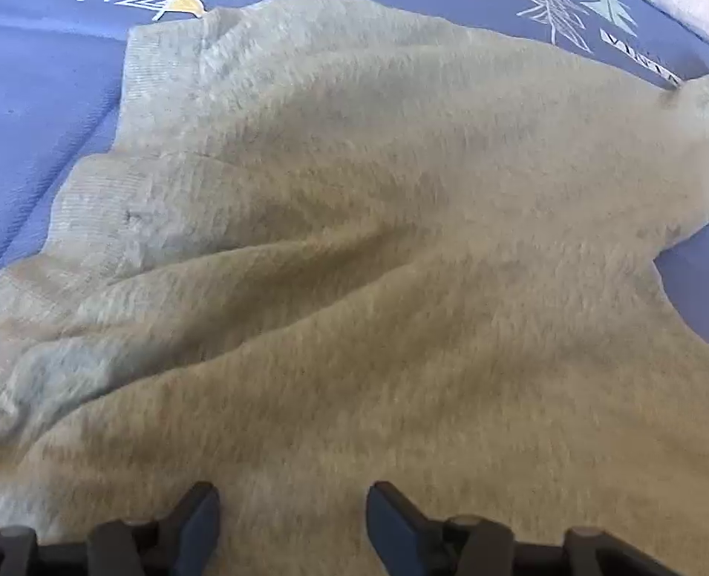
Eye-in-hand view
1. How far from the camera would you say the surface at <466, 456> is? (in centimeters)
18.7 cm
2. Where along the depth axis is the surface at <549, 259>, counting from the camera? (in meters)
0.257 m
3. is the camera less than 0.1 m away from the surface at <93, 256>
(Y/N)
N
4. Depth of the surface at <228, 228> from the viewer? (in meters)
0.207 m
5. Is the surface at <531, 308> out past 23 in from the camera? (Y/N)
N
